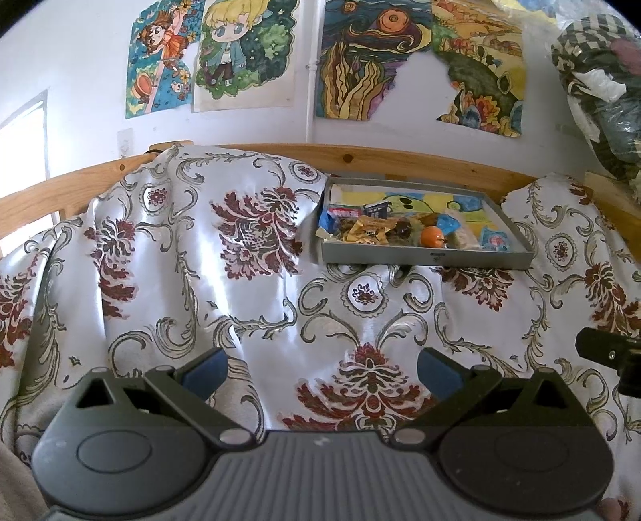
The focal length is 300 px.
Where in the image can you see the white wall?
(79, 60)

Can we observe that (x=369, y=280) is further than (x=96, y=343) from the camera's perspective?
Yes

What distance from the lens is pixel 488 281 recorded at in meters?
0.388

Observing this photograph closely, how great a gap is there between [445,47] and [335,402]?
76.1 cm

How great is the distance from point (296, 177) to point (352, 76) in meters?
0.314

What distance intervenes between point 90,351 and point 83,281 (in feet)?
0.285

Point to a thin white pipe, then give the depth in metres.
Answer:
(311, 100), 0.602 metres

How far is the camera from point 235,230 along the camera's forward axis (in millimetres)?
402

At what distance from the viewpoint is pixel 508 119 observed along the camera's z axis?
56.3cm

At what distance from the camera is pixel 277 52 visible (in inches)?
21.63

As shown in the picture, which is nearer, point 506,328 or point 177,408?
point 177,408

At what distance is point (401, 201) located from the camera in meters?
0.583

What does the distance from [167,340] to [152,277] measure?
0.091m

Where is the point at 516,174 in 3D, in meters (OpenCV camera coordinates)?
(0.458, -0.245, 0.563)

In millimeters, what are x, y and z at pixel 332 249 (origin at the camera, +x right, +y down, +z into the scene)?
(13, -41, 417)

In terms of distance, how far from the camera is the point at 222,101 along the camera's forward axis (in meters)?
0.611

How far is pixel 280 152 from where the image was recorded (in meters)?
0.600

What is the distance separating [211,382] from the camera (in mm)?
114

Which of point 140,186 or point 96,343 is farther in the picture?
point 140,186
